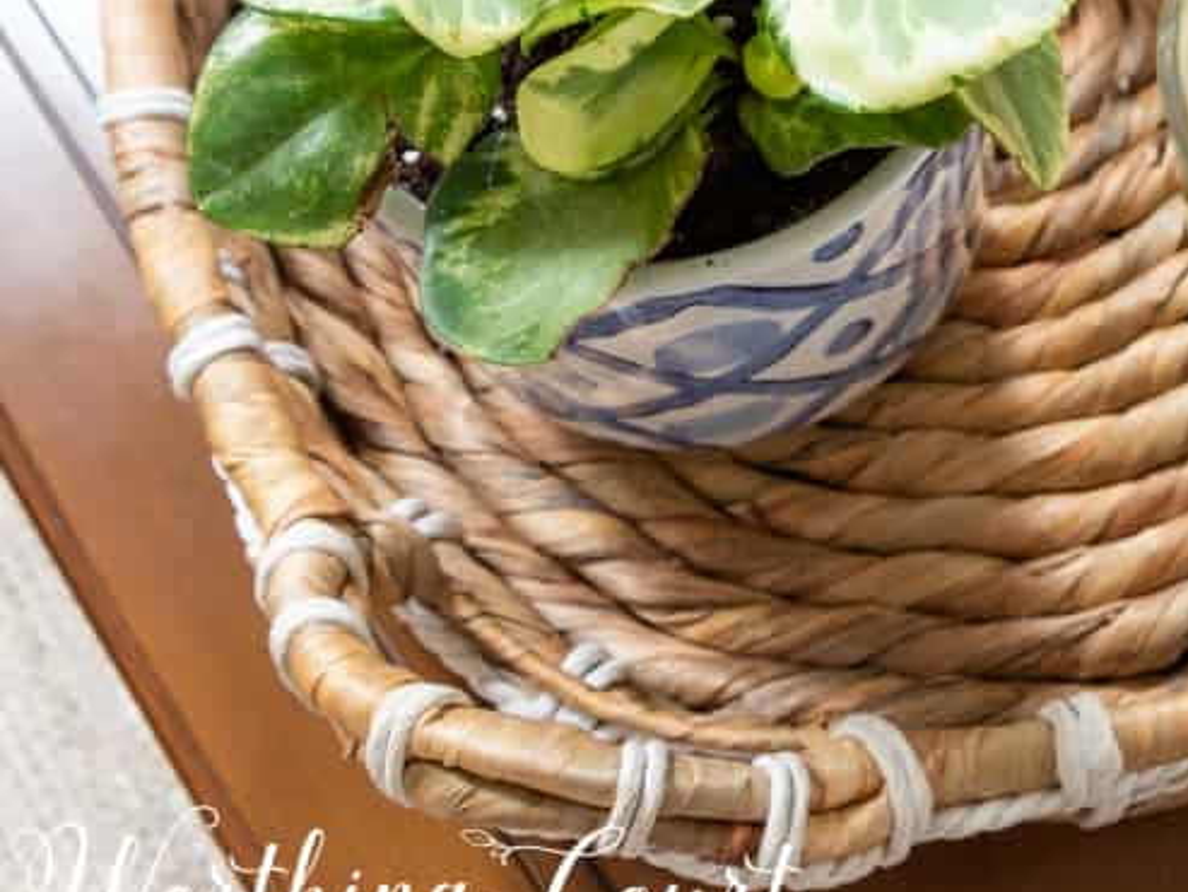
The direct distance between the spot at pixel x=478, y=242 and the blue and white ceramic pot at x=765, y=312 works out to 3in.
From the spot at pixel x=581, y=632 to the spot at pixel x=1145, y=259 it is 6in.
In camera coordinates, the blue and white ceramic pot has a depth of 24in.
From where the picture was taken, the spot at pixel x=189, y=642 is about 28in away.
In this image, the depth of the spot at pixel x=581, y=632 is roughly 26in.
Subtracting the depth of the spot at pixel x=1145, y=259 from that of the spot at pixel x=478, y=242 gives -6in.
